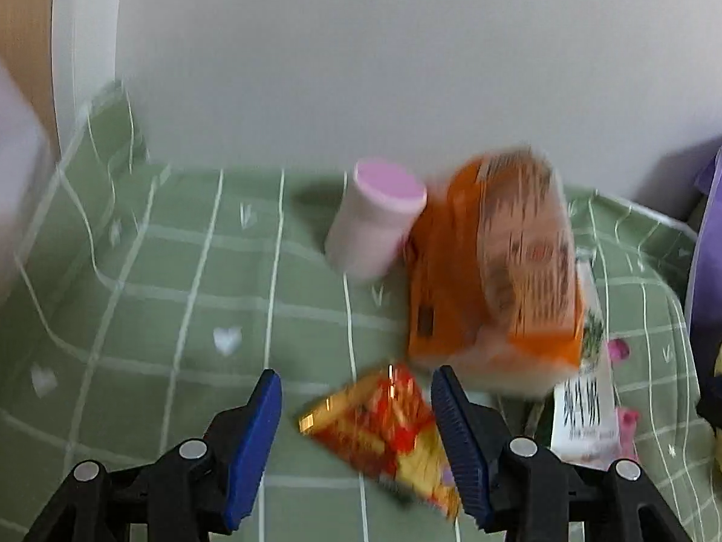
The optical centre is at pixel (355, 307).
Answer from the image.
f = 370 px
Input: What are the coordinates, in cm, of the pink cylinder in a camera-centered frame with axes x right, y up, z backward?
Output: (1.6, 4.2, -21.7)
